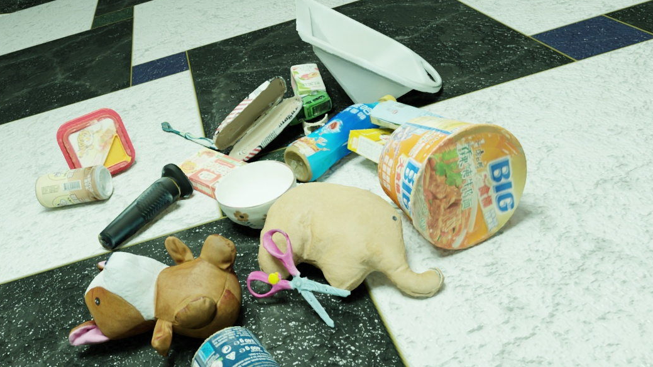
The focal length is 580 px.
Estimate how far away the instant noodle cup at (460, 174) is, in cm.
69.4
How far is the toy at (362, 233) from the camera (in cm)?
68.2
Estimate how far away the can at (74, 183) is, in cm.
97.0
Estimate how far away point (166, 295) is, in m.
0.596
